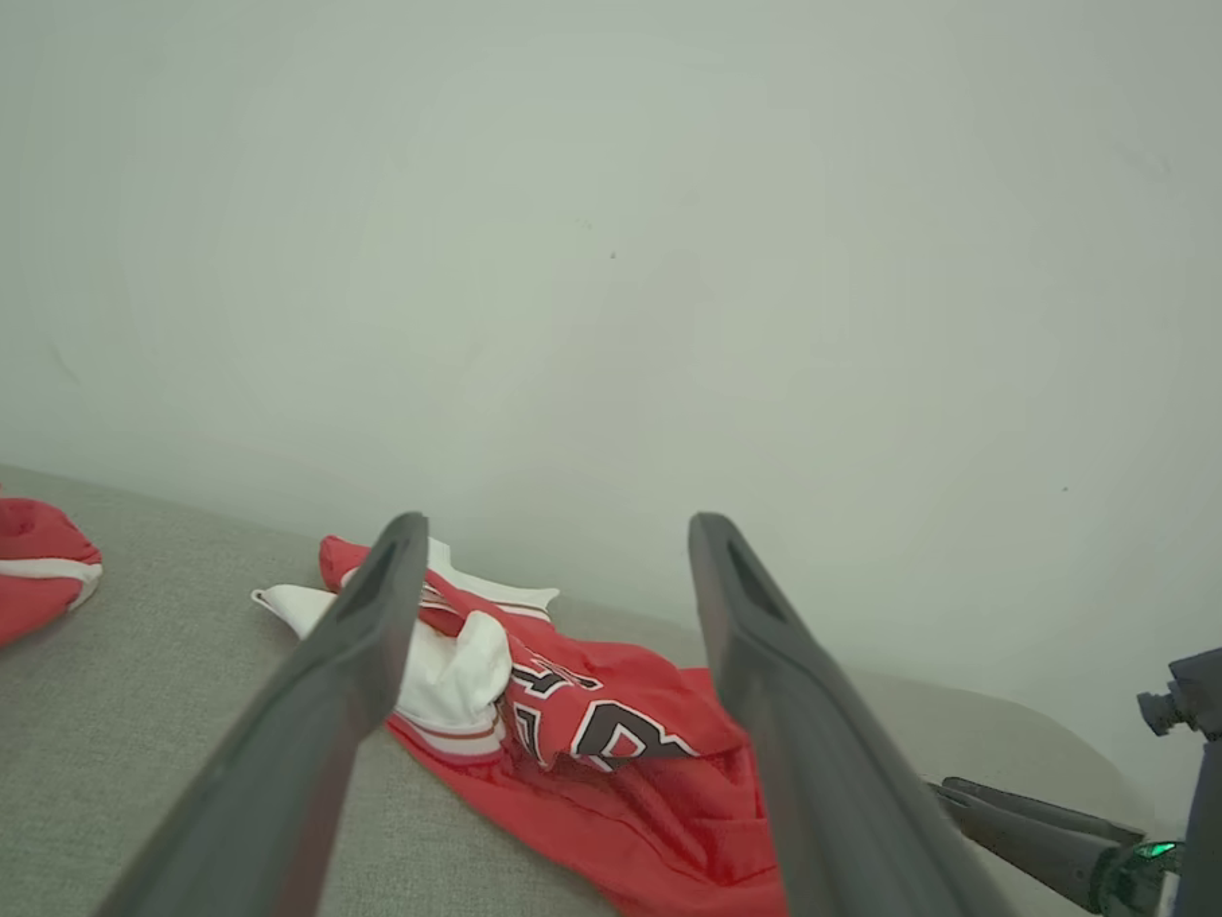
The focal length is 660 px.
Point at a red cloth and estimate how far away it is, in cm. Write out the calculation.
Location: (621, 785)
Edges: (545, 855), (687, 669)
Span in pixels = √((687 − 545)² + (855 − 669)²) = 234 px
Physical span ≈ 11.0 cm
Distance from the camera = focal length × physical span / span in pixels = 660 × 11.0 / 234 = 31.0 cm
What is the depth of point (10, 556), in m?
0.29
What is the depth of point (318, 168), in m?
0.48
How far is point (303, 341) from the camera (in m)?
0.53
